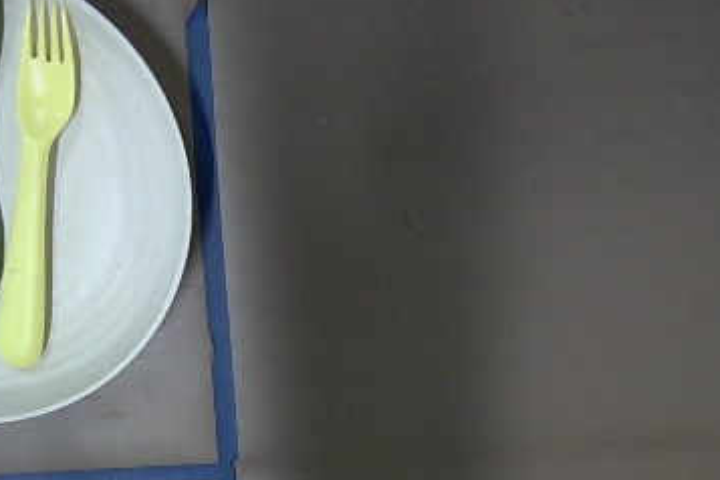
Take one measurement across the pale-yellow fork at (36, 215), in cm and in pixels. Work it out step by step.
Real size ≈ 16.3 cm
Edges: (22, 368), (56, 3)
Apparent size = √((56 − 22)² + (368 − 3)²) = 367 px
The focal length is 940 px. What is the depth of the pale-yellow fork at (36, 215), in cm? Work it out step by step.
Depth = focal length × real size ÷ apparent size = 940 × 16.3 ÷ 367 = 41.7 cm
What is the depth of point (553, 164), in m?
0.411
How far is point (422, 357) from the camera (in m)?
0.443
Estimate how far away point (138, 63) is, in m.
0.387
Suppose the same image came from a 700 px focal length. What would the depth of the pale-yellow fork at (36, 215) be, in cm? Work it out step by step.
Depth = focal length × real size ÷ apparent size = 700 × 16.3 ÷ 367 = 31.1 cm
